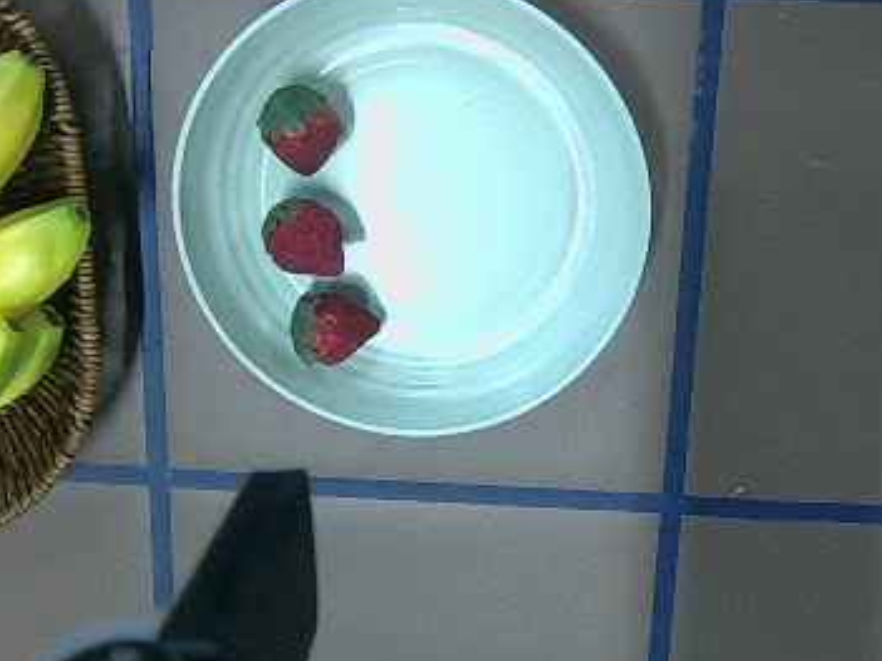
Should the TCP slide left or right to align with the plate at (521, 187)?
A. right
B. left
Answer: B.
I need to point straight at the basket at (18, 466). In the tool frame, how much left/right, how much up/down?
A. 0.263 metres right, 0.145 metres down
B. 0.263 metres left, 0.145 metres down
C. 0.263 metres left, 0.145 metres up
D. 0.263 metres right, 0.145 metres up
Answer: B.
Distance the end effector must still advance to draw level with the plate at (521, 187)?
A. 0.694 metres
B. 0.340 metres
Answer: B.
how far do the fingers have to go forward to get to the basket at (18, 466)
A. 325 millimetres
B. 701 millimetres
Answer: A.
